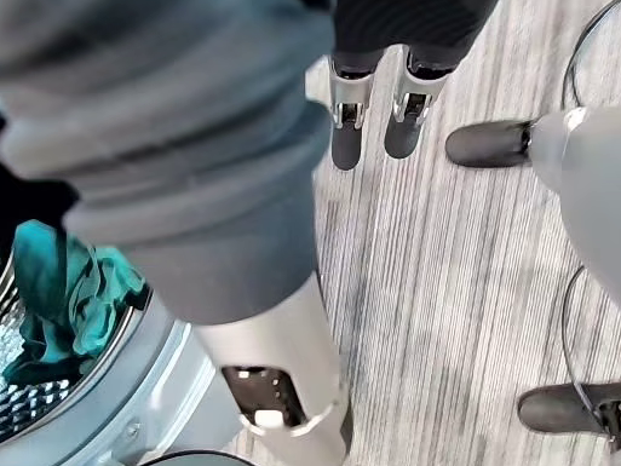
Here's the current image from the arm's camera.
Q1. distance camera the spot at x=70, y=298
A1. 15.5 inches

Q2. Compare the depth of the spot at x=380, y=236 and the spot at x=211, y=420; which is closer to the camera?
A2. The spot at x=211, y=420

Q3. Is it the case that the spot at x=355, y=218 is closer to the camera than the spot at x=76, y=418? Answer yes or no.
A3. No

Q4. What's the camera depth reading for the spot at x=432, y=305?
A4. 22.8 inches

